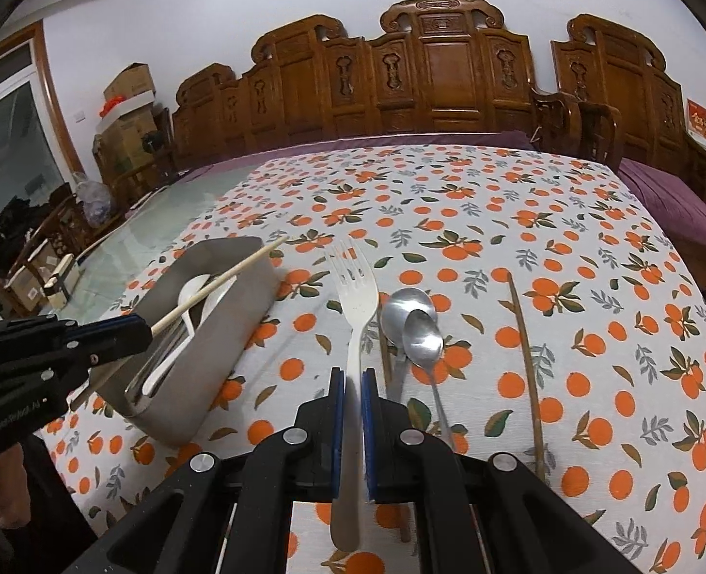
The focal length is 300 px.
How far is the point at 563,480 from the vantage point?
0.378 feet

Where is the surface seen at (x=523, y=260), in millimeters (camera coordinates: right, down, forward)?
(169, -28, 263)

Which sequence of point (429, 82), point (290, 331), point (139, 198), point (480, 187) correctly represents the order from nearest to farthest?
point (290, 331)
point (480, 187)
point (429, 82)
point (139, 198)

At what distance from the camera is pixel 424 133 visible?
110.0cm

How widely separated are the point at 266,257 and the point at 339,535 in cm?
23.8

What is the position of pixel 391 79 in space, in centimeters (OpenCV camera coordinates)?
(16.4, -89.1, 104.4)

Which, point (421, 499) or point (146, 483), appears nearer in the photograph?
point (421, 499)

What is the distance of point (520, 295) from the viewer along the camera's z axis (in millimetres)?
231

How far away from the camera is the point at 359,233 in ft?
1.154

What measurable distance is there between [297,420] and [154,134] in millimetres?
2065

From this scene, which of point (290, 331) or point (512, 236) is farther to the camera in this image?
point (512, 236)

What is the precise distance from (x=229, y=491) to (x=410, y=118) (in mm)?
1320

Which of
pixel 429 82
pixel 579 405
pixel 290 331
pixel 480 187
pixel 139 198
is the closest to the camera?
pixel 579 405

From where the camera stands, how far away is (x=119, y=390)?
0.215 metres

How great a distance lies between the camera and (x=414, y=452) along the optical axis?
0.229ft

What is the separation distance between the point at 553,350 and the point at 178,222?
690 mm

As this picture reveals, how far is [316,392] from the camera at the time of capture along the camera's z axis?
0.204m

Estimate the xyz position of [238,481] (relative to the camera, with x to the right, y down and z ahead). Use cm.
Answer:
(-3.1, 5.1, 6.3)

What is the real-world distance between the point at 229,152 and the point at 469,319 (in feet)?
5.709

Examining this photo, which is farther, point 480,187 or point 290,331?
point 480,187

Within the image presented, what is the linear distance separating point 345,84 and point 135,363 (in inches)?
53.00

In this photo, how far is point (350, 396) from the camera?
0.116m

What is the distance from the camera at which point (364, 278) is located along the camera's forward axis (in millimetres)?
169
